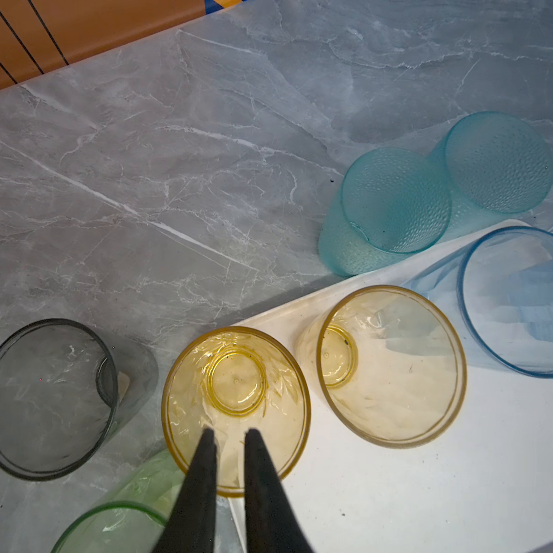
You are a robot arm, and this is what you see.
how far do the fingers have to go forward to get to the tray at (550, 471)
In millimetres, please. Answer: Moving straight along its axis, the tool tip reaches the level of the tray at (550, 471) after 112 millimetres.
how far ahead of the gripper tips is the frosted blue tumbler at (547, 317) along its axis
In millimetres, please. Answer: The remaining forward travel before the fingers are even with the frosted blue tumbler at (547, 317) is 104 millimetres.
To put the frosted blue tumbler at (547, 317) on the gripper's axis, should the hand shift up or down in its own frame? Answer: In the tool frame, pointing straight at the frosted blue tumbler at (547, 317) requires the gripper to move down.
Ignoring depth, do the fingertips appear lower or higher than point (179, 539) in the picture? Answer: The fingertips are higher in the picture.
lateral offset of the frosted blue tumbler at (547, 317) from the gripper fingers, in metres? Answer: The horizontal offset in the image from the tool tip to the frosted blue tumbler at (547, 317) is 0.209 metres right.
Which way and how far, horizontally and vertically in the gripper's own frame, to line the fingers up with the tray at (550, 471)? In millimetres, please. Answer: To line the gripper up with the tray at (550, 471) in its own frame, it should move 296 millimetres right and 193 millimetres down.
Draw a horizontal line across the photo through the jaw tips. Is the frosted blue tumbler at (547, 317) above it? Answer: Yes.
